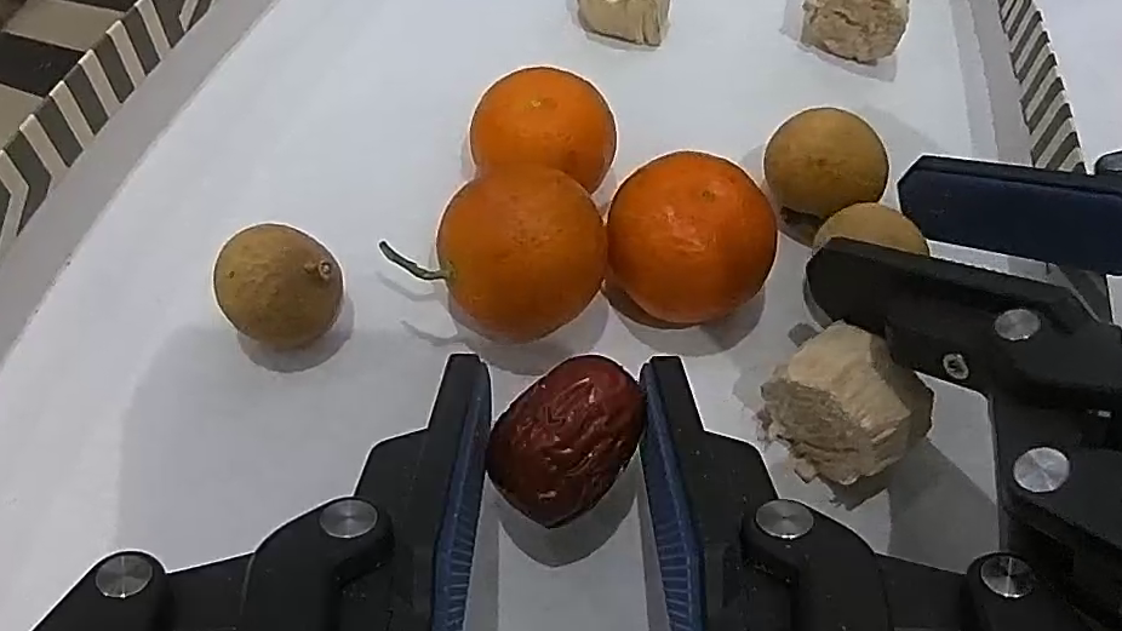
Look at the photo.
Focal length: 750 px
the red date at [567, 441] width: 1.1 in
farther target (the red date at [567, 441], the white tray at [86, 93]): The white tray
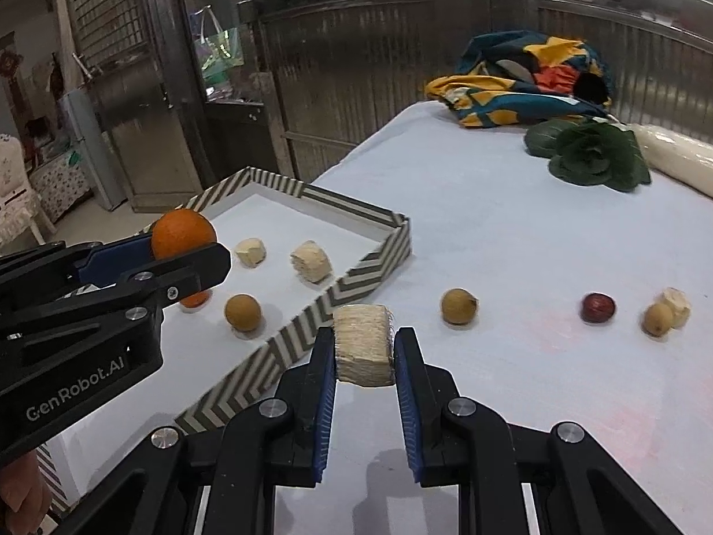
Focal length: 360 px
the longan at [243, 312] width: 1.2 in
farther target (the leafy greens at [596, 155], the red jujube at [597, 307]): The leafy greens
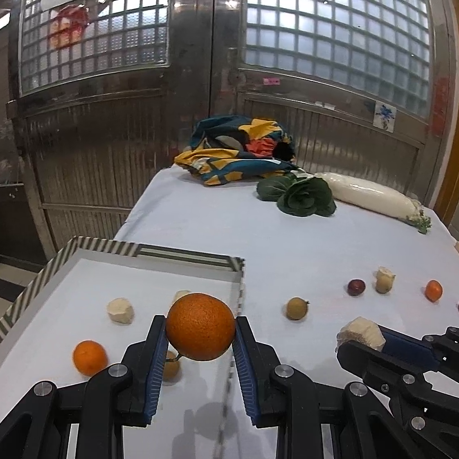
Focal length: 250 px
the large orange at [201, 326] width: 1.2 in
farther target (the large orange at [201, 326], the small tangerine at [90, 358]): The small tangerine
